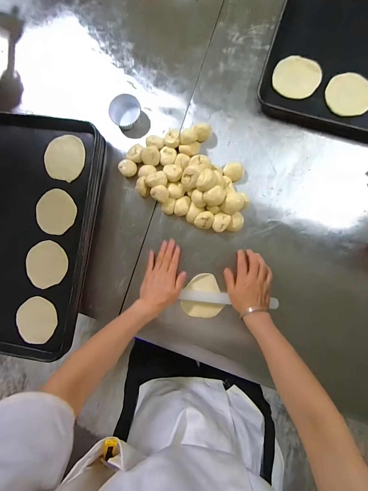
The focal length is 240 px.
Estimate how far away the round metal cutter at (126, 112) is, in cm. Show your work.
Opposite edges: (125, 93), (125, 130)
Actual span across the line of sight ≈ 10.1 cm
Span in the image = 130 − 93 = 37 px
Depth = focal length × actual span ÷ span in the image = 240 × 10.1 ÷ 37 = 65.5 cm
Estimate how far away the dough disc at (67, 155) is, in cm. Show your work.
Opposite edges: (67, 134), (68, 182)
Actual span across the line of sight ≈ 12.6 cm
Span in the image = √((68 − 67)² + (182 − 134)²) = 48 px
Depth = focal length × actual span ÷ span in the image = 240 × 12.6 ÷ 48 = 63.0 cm
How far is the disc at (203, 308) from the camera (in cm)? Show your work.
Opposite edges: (203, 273), (203, 318)
Actual span across the line of sight ≈ 11.7 cm
Span in the image = 318 − 273 = 45 px
Depth = focal length × actual span ÷ span in the image = 240 × 11.7 ÷ 45 = 62.4 cm
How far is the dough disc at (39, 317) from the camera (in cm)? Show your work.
Opposite edges: (36, 296), (36, 344)
Actual span across the line of sight ≈ 12.1 cm
Span in the image = 344 − 296 = 48 px
Depth = focal length × actual span ÷ span in the image = 240 × 12.1 ÷ 48 = 60.5 cm
